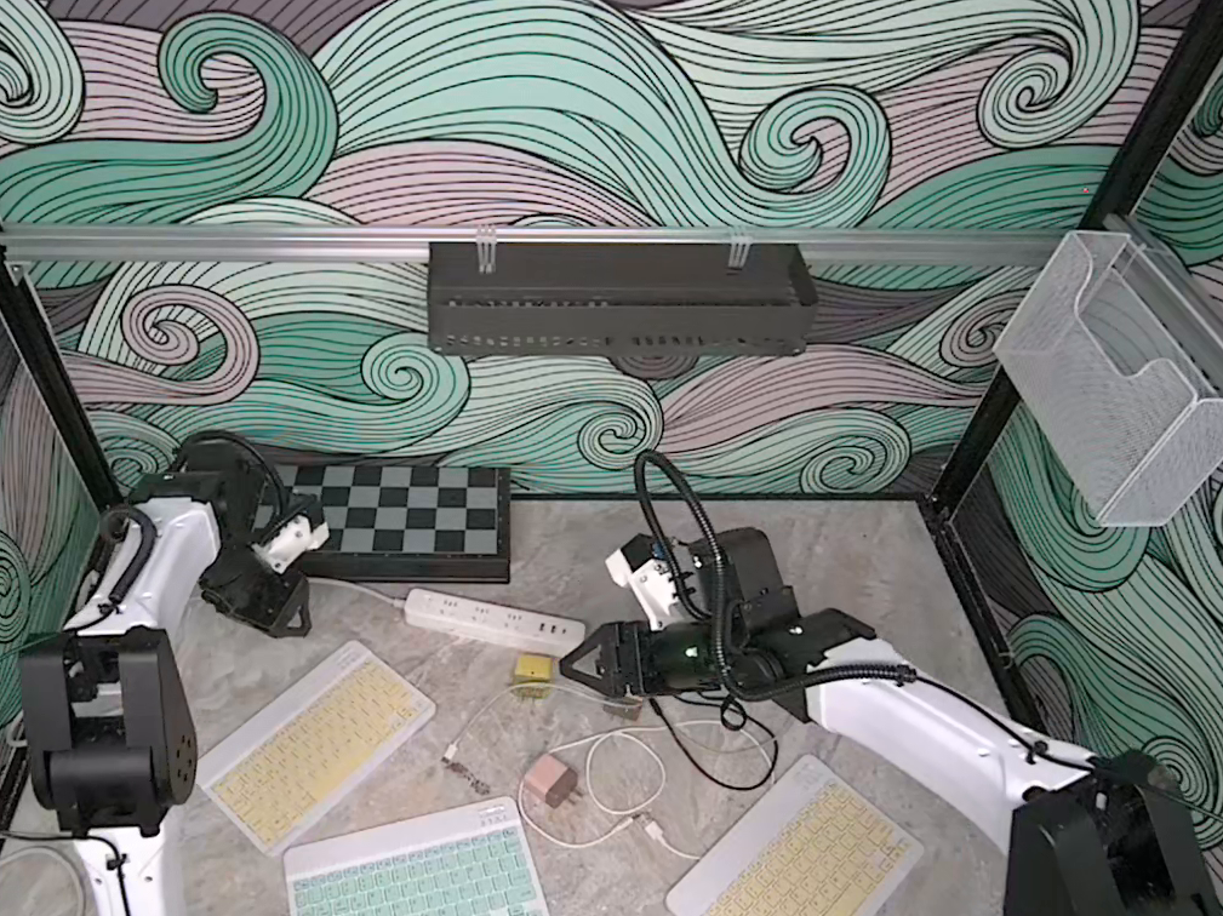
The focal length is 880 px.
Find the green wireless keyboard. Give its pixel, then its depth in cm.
(373, 899), 87.7 cm
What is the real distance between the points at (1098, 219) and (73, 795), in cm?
111.2
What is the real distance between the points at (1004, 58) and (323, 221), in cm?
69.6
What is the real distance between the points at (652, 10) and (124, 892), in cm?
86.9
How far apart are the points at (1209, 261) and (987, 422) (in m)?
0.334
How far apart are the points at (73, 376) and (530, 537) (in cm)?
62.7
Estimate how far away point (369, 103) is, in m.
0.877
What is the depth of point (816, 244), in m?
0.964
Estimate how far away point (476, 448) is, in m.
1.209
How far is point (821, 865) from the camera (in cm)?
89.3
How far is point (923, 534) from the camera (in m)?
1.216
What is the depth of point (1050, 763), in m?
0.493
